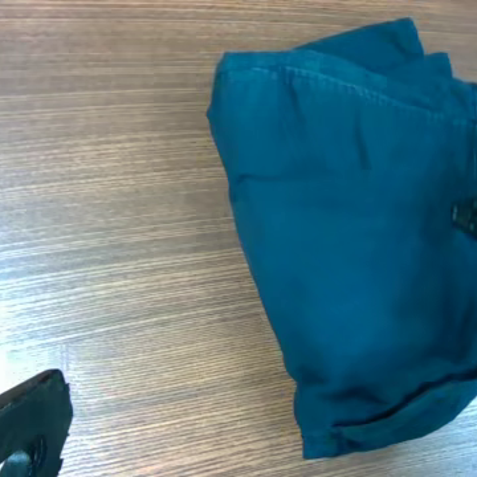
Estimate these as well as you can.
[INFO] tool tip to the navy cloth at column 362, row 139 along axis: 266 millimetres.
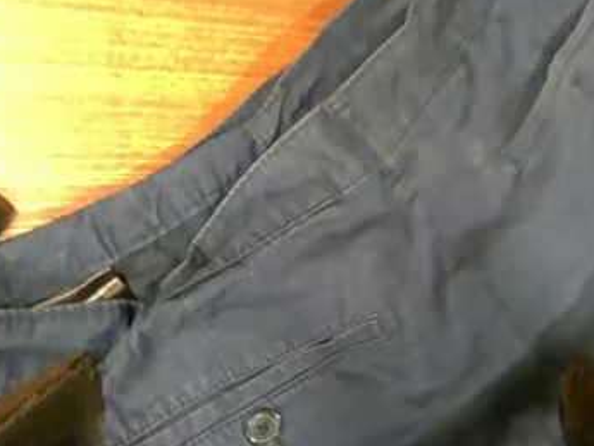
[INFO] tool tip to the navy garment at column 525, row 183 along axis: 186 millimetres.
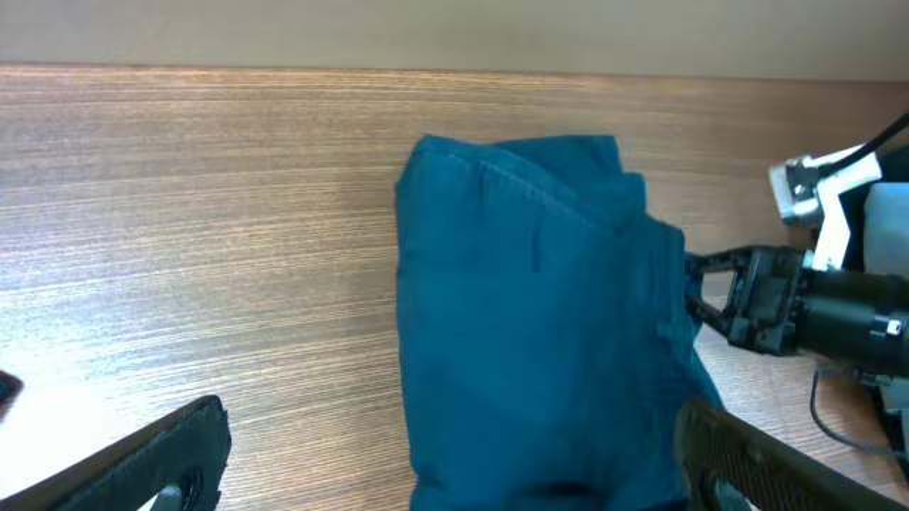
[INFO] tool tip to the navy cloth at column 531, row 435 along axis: 157 millimetres.
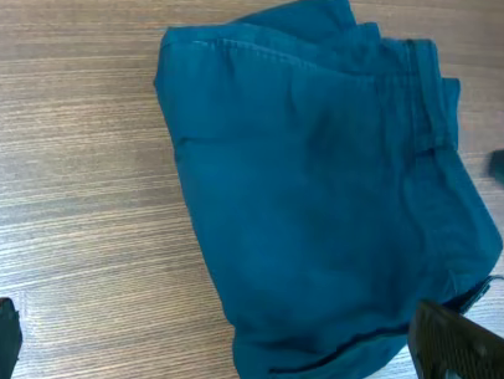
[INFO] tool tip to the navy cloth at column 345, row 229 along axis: 191 millimetres.
